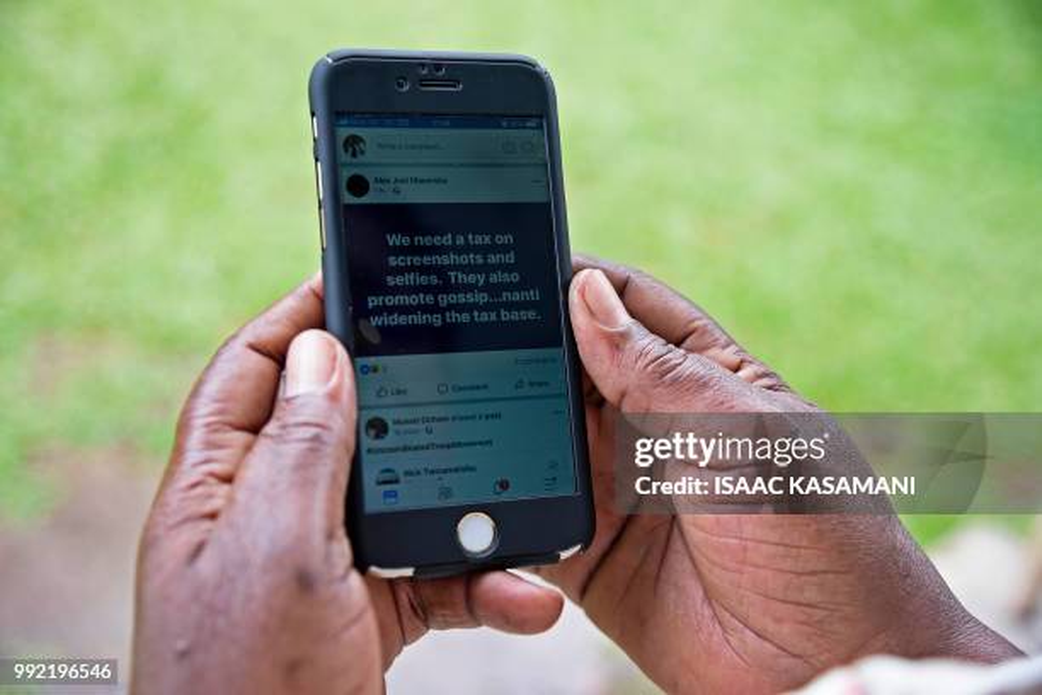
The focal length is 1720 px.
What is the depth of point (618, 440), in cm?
48.8
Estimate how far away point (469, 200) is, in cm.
46.5
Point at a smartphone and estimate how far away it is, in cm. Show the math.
Position in the image: (453, 310)
Edges: (423, 55), (484, 566)
Size in pixels = √((484 − 423)² + (566 − 55)²) = 515 px
Actual size ≈ 13.8 cm
Distance = focal length × actual size / size in pixels = 1720 × 13.8 / 515 = 46.1 cm
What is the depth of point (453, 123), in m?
0.469
